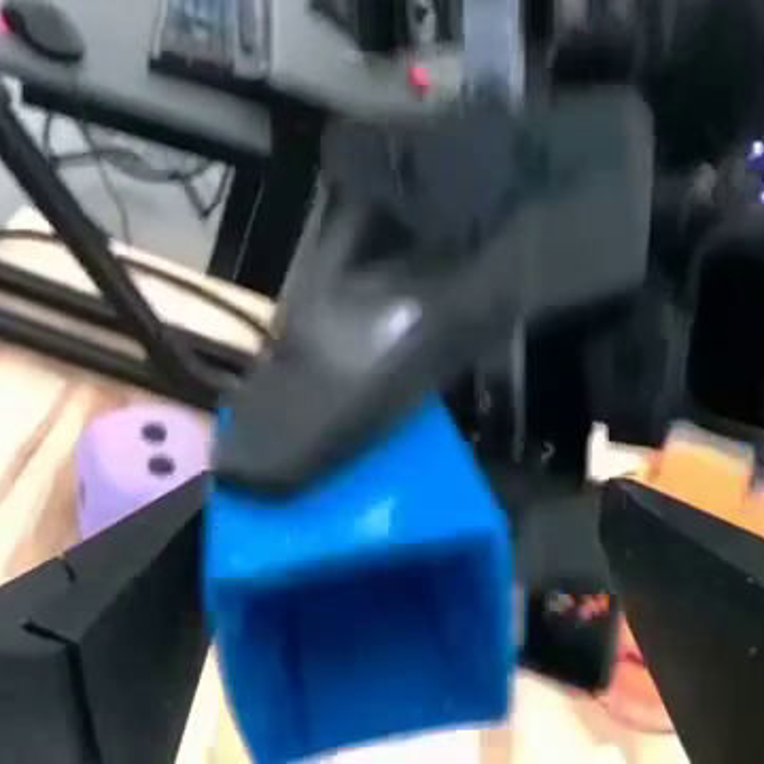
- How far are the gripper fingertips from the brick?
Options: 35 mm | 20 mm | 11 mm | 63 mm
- 35 mm
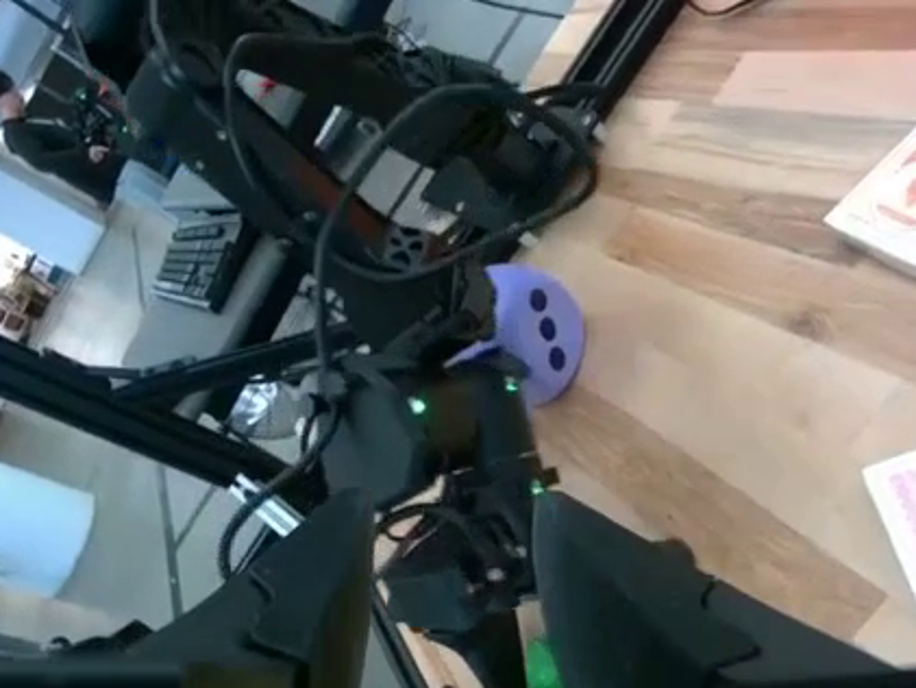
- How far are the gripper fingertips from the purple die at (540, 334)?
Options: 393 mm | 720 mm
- 393 mm
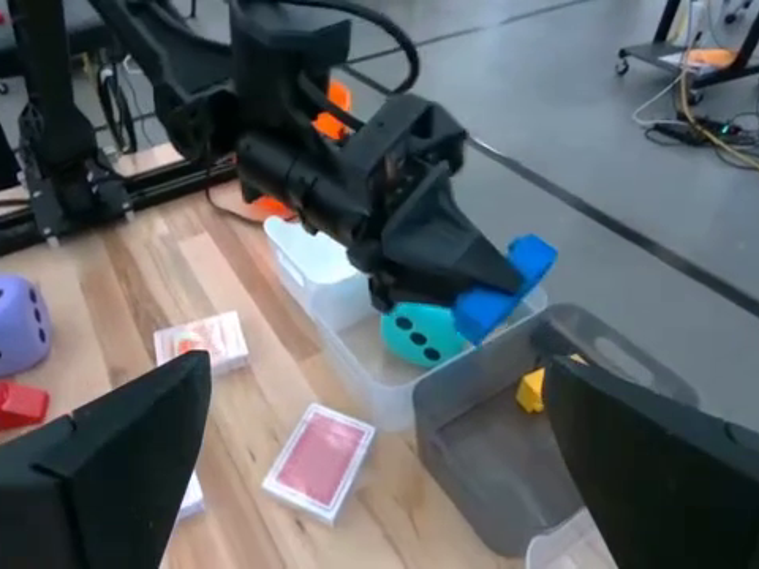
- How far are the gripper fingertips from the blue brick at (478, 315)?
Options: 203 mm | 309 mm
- 203 mm
